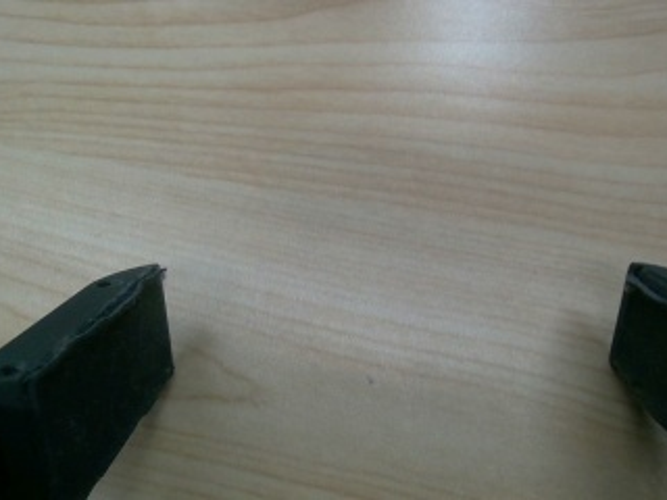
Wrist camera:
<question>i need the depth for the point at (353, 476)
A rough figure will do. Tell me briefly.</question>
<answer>0.10 m or so.</answer>
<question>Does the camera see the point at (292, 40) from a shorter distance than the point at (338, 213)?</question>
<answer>No</answer>
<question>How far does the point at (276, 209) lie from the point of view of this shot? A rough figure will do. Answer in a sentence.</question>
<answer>The camera is 0.13 m from the point at (276, 209).</answer>
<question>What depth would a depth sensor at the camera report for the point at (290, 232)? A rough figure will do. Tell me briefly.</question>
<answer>0.12 m from the camera.</answer>
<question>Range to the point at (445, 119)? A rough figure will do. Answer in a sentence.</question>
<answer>That's 0.14 m.</answer>
